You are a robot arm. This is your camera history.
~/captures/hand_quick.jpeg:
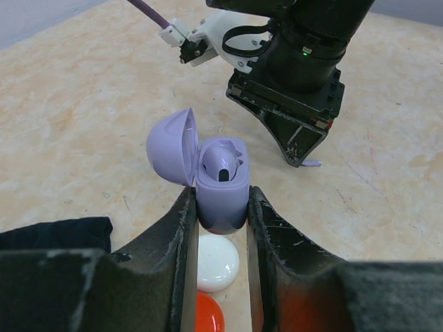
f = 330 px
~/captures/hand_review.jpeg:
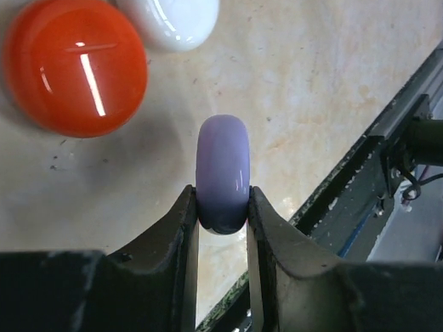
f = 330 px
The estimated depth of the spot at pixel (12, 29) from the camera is 9.6 centimeters.
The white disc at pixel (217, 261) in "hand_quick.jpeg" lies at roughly 27.4 centimeters from the camera.
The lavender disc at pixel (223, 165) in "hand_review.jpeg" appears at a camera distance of 11.6 centimeters.
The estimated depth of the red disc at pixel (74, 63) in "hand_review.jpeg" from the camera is 10.4 centimeters.
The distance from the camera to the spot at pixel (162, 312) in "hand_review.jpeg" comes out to 6.4 centimeters.
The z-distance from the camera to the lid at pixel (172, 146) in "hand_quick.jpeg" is 11.6 centimeters.
